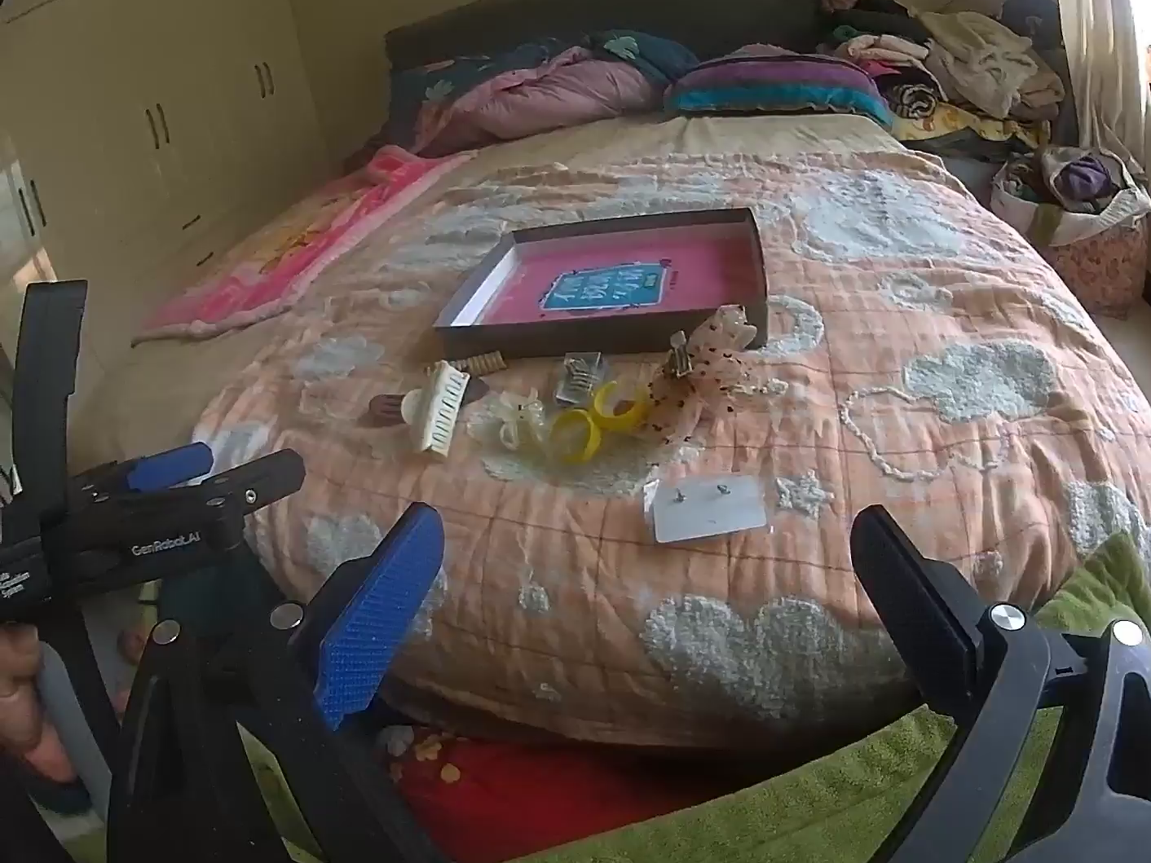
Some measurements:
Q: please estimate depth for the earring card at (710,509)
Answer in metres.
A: 0.284 m from the camera.
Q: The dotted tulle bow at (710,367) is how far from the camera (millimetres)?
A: Roughly 311 mm.
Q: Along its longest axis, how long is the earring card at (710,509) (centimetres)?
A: Estimated 6.7 cm.
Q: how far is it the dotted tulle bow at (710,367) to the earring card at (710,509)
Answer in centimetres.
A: About 8.8 cm.
